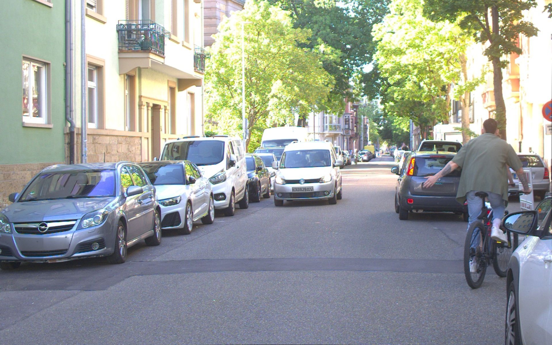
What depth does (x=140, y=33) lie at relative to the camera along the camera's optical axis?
100 feet

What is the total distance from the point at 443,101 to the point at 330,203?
3902cm

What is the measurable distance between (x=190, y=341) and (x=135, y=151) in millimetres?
23810

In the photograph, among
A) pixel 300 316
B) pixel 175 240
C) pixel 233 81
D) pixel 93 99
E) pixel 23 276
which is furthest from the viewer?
pixel 233 81

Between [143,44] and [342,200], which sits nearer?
[342,200]

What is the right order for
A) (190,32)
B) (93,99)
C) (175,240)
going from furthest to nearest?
(190,32) → (93,99) → (175,240)

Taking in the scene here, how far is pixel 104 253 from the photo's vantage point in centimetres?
1312

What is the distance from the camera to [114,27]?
96.2ft

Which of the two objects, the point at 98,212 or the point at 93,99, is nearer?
the point at 98,212

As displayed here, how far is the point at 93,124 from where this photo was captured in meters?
26.3

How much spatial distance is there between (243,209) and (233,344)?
59.1 feet

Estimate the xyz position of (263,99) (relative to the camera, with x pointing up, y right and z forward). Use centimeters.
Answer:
(436, -67, 6258)

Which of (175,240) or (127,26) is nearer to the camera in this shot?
(175,240)

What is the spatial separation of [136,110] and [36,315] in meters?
23.3

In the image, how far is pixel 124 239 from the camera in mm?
13443

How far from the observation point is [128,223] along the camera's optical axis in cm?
1380

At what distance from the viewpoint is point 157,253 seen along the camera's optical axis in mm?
15240

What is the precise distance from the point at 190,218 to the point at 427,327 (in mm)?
10311

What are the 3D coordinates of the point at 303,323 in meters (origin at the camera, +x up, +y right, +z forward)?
(-1.36, 0.26, 8.74)

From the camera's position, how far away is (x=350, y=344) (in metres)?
7.67

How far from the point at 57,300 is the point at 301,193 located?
1760 centimetres

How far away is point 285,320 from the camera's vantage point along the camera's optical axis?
8.78 m

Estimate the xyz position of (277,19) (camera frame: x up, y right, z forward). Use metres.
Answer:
(9.25, 0.19, 61.61)
